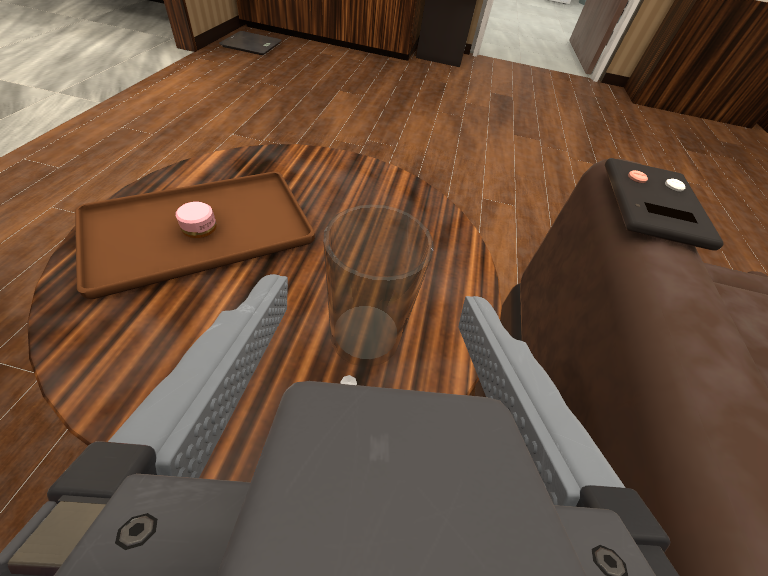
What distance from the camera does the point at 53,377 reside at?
0.834 feet

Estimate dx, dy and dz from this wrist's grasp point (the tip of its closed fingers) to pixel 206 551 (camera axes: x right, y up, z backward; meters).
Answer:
(-0.020, -0.028, 0.120)

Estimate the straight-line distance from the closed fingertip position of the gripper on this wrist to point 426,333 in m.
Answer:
0.155

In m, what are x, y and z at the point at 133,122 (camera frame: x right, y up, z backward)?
(-1.118, 0.739, -1.618)

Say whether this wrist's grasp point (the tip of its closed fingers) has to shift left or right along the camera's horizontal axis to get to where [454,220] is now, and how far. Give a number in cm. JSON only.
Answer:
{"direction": "right", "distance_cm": 8.6}

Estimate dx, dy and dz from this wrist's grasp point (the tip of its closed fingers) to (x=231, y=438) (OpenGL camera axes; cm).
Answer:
(-9.8, -9.4, -7.4)

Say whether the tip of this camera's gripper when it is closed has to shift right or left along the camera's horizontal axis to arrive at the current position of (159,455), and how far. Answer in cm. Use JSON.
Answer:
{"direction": "left", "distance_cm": 4.1}

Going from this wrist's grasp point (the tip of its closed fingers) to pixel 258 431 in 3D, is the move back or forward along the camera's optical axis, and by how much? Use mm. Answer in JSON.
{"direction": "forward", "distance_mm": 79}

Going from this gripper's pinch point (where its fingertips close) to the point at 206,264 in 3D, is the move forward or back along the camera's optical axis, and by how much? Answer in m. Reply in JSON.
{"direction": "forward", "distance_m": 0.155}

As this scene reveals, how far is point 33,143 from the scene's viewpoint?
4.713ft

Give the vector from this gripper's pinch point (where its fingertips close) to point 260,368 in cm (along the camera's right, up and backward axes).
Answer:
(-9.0, -5.5, -10.8)

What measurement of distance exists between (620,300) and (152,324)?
1.532 feet

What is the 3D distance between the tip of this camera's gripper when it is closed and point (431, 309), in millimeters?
171

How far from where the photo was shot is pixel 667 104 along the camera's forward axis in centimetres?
246.0

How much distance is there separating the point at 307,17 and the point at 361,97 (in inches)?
34.32

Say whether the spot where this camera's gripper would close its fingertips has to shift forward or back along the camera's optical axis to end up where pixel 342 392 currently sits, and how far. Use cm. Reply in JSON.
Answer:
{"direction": "back", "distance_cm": 12.1}

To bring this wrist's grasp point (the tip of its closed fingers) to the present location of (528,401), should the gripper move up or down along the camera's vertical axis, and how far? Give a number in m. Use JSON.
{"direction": "down", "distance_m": 0.025}

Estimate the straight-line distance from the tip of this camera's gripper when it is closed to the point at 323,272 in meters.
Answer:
0.187

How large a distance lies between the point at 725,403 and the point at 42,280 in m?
0.577

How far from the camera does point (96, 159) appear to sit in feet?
4.651
